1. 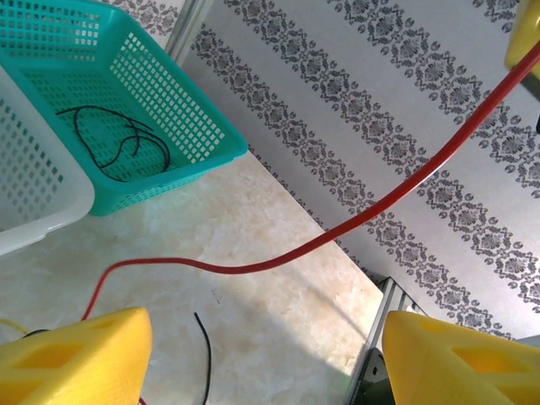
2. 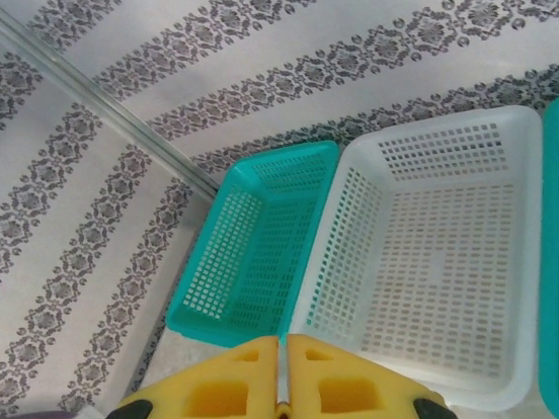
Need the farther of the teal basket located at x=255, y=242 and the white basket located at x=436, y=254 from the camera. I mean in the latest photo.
the teal basket
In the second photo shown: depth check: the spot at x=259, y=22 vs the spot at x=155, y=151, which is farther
the spot at x=155, y=151
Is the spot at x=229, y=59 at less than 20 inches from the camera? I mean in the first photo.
no
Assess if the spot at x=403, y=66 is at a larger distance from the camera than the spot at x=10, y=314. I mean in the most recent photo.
no
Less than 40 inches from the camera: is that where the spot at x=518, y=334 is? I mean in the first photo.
yes
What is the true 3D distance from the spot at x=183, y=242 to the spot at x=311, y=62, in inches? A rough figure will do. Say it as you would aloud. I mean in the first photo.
eighteen inches
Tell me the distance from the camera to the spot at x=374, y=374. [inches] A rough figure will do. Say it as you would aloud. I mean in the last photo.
three inches
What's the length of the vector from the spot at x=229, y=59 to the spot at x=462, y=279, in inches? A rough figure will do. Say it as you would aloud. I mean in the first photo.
twenty-seven inches
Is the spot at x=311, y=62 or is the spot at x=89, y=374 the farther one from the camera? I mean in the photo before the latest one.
the spot at x=311, y=62
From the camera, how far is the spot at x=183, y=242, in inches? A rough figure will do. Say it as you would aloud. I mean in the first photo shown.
eighteen inches
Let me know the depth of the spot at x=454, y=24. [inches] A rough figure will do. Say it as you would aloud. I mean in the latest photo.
nineteen inches
